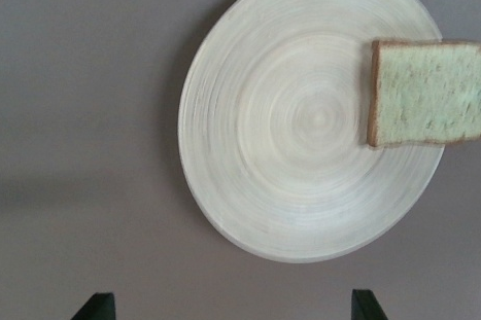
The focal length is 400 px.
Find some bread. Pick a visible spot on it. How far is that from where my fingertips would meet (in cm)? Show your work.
Where the fingertips would meet: at (235, 299), depth ≈ 16.4 cm
Bread: at (438, 94), depth ≈ 41.5 cm
Forward = object depth - fingertip depth = 41.5 - 16.4 = 25.1 cm
Right of the fingertips ≈ 19.6 cm
Down from the fingertips ≈ -11.9 cm
Straight-line distance = sqrt(forward^2 + right^2 + down^2) = sqrt(25.1^2 + 19.6^2 + (-11.9)^2) = 34.0 cm
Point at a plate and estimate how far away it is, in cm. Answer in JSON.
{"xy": [288, 117], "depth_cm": 42.1}
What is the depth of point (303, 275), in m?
0.495
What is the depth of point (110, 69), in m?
0.365
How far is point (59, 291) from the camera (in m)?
0.407
